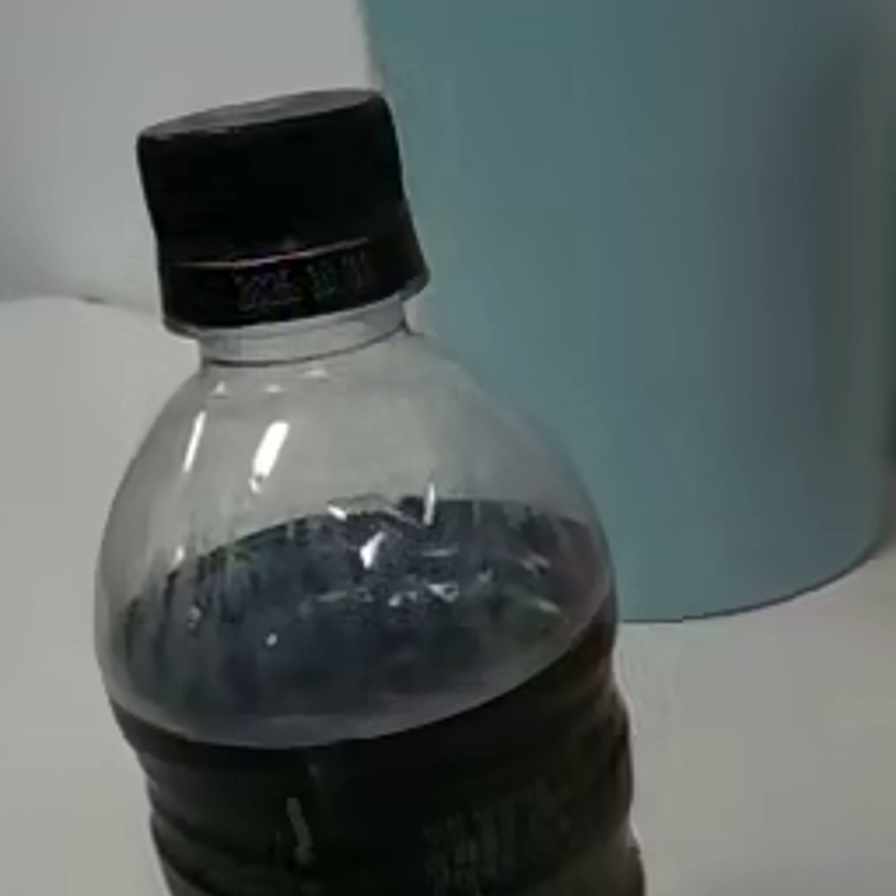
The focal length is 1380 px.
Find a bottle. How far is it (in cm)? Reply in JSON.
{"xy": [358, 666], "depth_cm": 15.7}
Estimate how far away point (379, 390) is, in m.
0.163
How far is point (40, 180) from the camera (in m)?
0.852
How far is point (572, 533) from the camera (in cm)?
17.3
